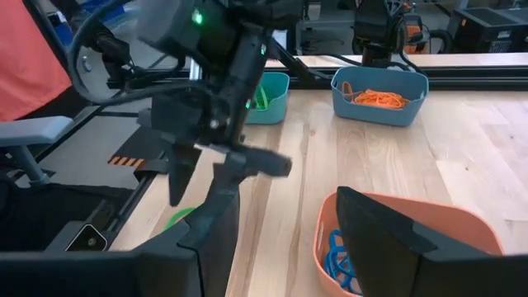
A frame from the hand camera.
**Pushed sideways the long way to the frame's border, which border does the orange basket @ (442,218) hit, right or left?**
Left

**Does hugging the right side of the frame give more or less clearance from the orange basket @ (442,218) than hugging the left side?**
Less

**To get the small blue basket @ (404,82) out of the picture by the shortest sideways route, do I slide it right or left?**
Right

